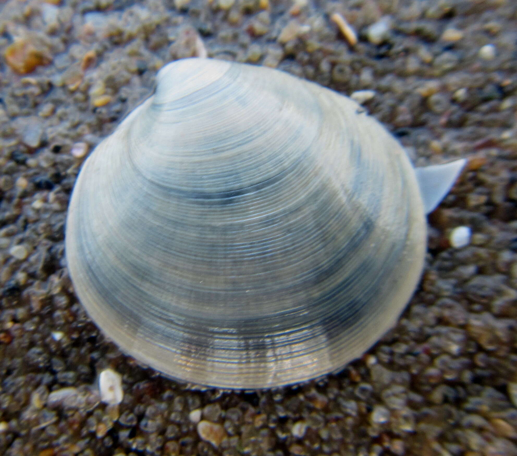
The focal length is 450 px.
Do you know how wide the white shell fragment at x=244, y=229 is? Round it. 1in
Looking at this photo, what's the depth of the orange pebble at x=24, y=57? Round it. 2in
